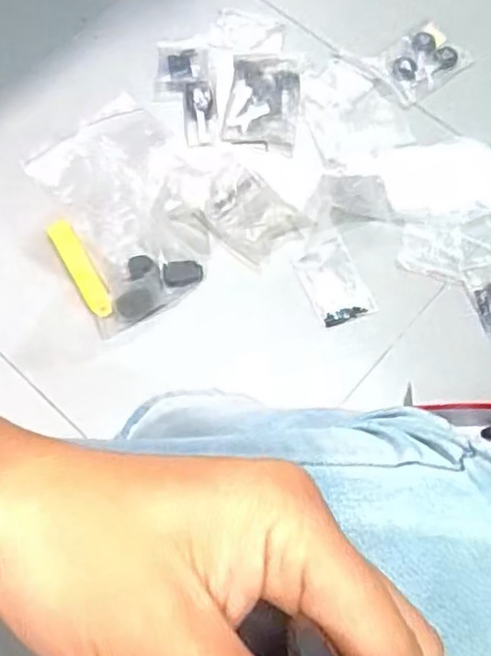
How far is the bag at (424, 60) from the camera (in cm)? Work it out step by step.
Opposite edges: (374, 80), (443, 33)
True size ≈ 11.2 cm
Size in pixels = √((443 − 374)² + (80 − 33)²) = 83 px
Focal length ≈ 650 px
Depth = focal length × true size ÷ size in pixels = 650 × 11.2 ÷ 83 = 87.7 cm
